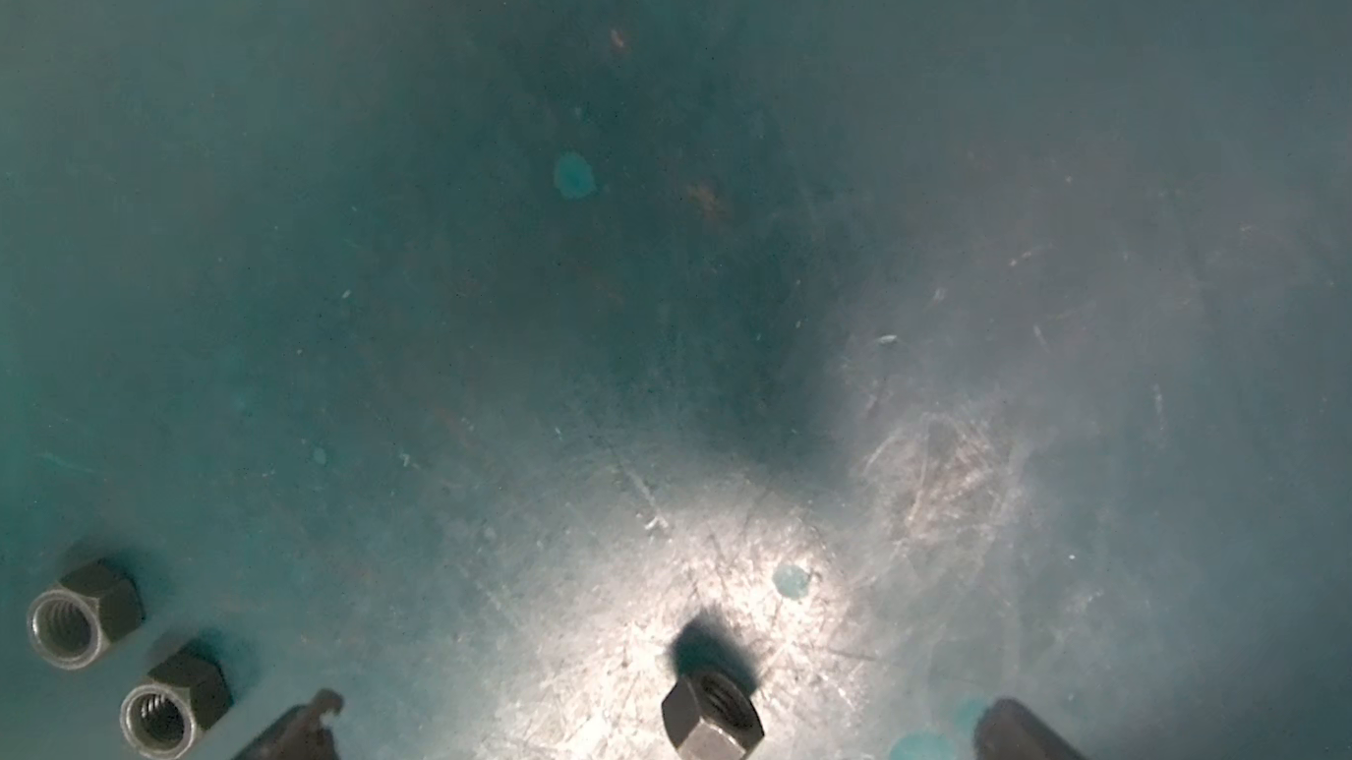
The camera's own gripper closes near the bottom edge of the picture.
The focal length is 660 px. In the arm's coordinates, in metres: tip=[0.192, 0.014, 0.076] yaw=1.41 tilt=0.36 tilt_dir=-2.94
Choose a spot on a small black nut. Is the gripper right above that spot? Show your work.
Small black nut: at (710, 725)
Going straight down, the gripper lands at: (682, 547)
Offset right in the picture ≈ 0.008 m
Offset up in the picture ≈ -0.029 m
Picture right, in the arm's axes = (cos(yaw), sin(yaw)) = (cos(1.41), sin(1.41)) = (0.160, 0.987)
Picture up, in the arm's axes = (-sin(yaw), cos(yaw)) = (-0.987, 0.160)
Move = offset right × picture right + offset up × picture up = 0.008 × (0.160, 0.987) + (-0.029) × (-0.987, 0.160) = (0.030, 0.003) m
Goal = tip + move = (0.192, 0.014) + (0.030, 0.003) = (0.222, 0.017) m
Distance to move = √(0.030² + 0.003²) = 0.030 m
Lined up (within 0.02 m)? 0.030 ≥ 0.02, so no
